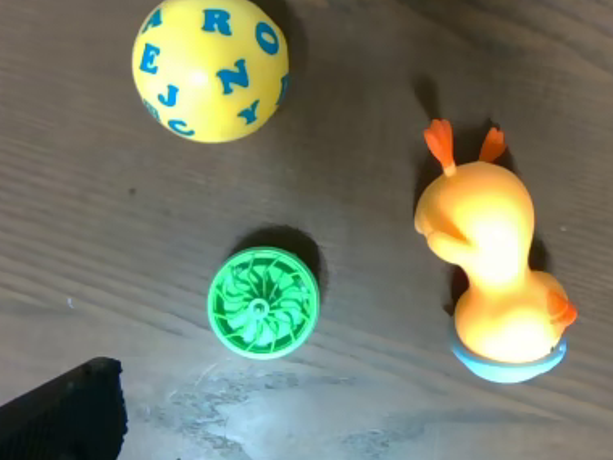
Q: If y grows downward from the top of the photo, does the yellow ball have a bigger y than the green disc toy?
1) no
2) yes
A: 1)
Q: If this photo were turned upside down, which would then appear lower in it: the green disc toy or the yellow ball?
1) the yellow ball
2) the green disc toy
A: 1)
